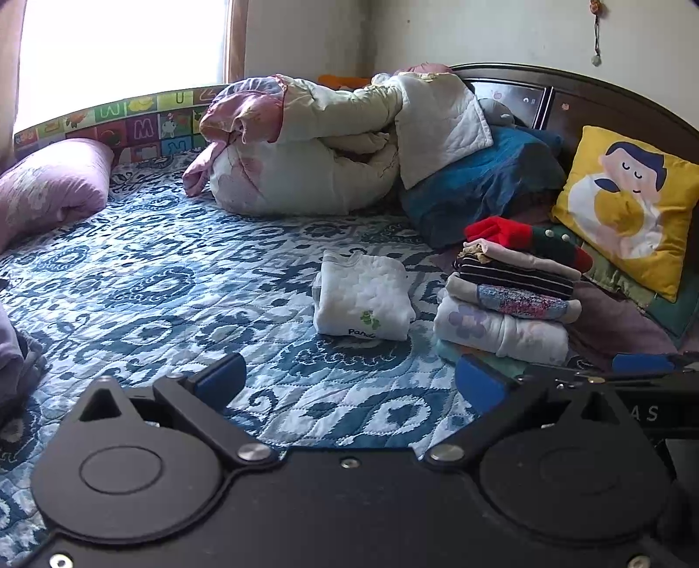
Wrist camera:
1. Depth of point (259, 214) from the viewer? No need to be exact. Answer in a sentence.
The range from the camera to point (259, 214) is 0.90 metres.
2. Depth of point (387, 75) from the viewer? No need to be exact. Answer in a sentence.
The range from the camera to point (387, 75) is 1.04 metres.
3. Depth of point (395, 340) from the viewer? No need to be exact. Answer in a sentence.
The range from the camera to point (395, 340) is 0.51 metres.
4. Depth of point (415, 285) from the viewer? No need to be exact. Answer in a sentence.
The range from the camera to point (415, 285) is 0.65 metres.
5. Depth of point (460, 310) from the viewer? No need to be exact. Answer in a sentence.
The range from the camera to point (460, 310) is 0.44 metres.
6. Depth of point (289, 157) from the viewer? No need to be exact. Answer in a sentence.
The range from the camera to point (289, 157) is 0.76 metres.
